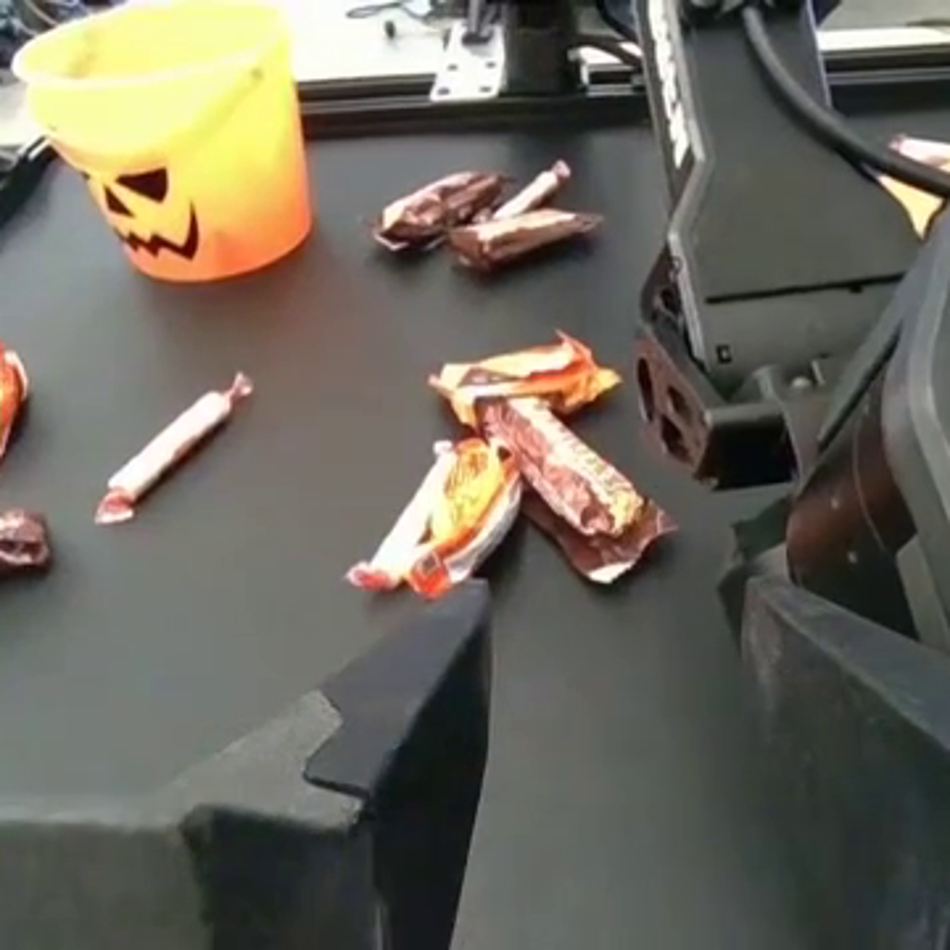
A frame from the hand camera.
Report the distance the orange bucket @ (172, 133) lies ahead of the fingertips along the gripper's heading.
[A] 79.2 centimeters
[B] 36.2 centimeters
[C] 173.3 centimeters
B
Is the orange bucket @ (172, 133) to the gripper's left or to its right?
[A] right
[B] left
B
